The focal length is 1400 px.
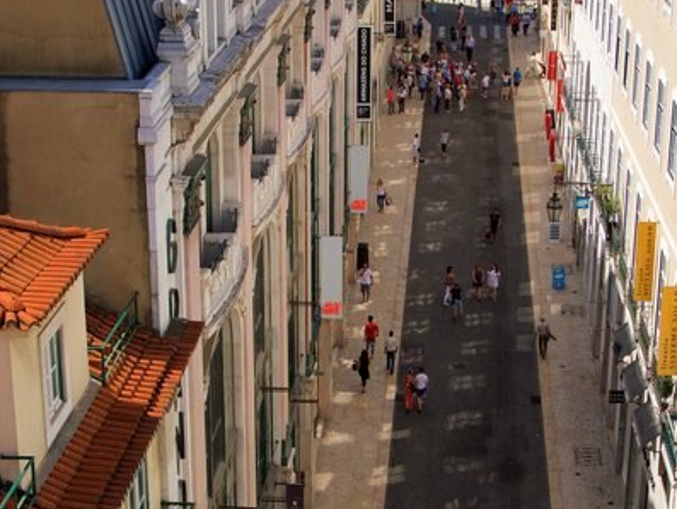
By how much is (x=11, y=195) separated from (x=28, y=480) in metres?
5.67

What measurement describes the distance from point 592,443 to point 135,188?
87.7 ft

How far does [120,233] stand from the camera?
20.1 m

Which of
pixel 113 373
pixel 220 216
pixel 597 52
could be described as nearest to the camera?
pixel 113 373

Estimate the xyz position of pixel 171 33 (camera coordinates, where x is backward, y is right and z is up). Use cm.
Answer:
(-2042, -242, 321)

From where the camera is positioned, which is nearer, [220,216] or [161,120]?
[161,120]

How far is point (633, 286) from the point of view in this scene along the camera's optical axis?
39.2 metres

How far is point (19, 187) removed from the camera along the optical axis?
20.0 meters

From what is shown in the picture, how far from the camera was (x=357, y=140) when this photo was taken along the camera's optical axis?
58.3 meters

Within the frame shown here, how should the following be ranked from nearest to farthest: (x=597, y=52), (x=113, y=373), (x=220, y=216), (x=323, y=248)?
(x=113, y=373) < (x=220, y=216) < (x=323, y=248) < (x=597, y=52)

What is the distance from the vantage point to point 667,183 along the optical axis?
3638 cm

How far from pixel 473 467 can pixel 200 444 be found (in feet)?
66.4

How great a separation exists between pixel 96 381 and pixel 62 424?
5.37ft

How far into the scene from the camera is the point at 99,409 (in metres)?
18.1

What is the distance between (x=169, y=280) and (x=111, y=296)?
3.04ft

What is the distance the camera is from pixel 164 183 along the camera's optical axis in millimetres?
20251

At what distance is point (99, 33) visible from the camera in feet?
64.4

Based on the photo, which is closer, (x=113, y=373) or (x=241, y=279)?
(x=113, y=373)

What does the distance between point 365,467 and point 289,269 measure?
9.39m

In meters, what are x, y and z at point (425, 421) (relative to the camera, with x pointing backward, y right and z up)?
(-44.78, 2.79, -5.32)

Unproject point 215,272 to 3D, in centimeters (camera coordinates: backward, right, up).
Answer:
(-2338, -204, -30)

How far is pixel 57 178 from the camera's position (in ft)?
65.0

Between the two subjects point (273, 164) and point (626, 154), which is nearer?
point (273, 164)
